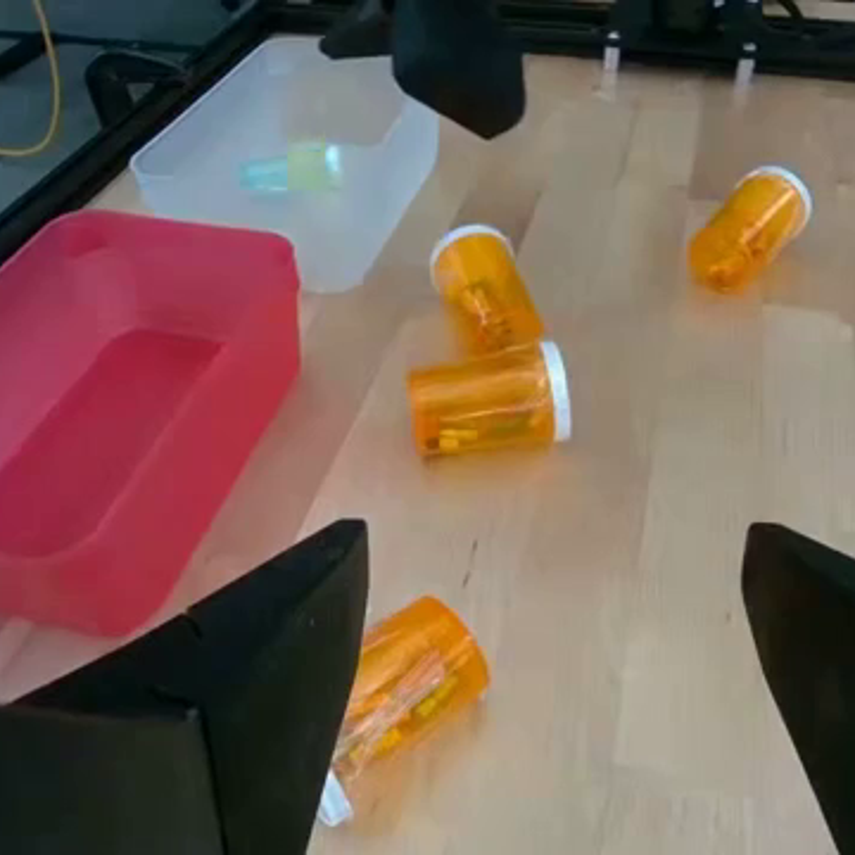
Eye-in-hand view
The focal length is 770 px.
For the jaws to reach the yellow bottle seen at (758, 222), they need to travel 5.6 inches to the right, 0.9 inches up and 13.9 inches forward.
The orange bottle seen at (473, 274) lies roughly 12.0 inches from the fingertips.
